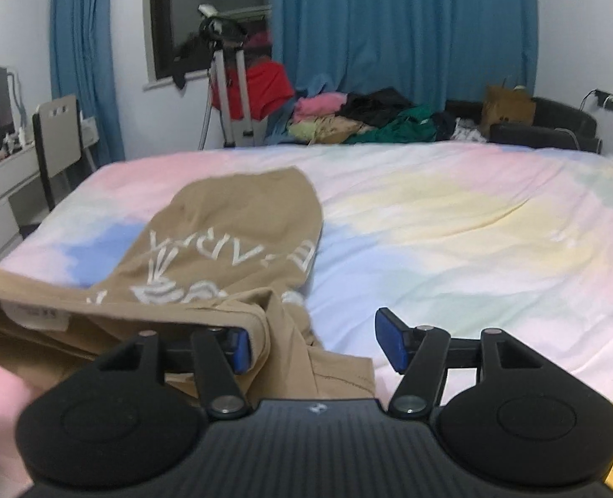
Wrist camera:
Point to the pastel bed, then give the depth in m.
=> (461, 215), 0.42m
